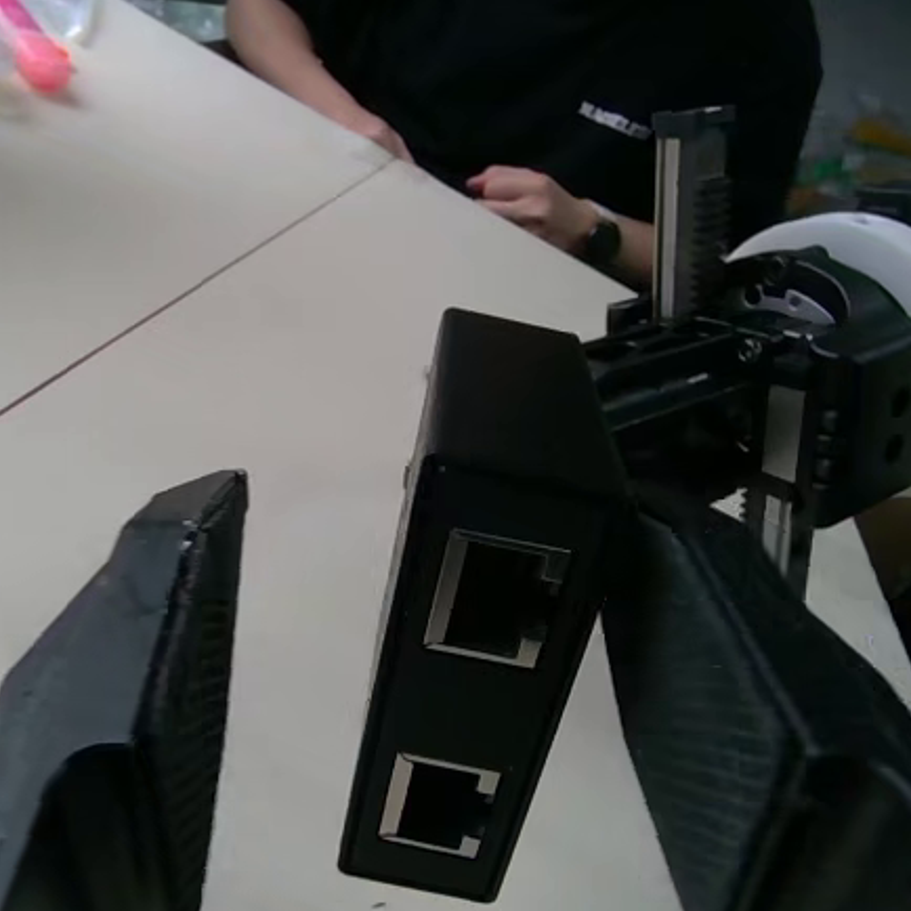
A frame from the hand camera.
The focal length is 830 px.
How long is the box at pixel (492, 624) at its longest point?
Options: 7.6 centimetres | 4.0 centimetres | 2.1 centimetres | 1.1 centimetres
7.6 centimetres
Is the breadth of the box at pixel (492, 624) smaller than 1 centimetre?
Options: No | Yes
No
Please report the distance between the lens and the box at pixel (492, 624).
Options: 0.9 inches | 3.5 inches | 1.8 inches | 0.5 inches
3.5 inches
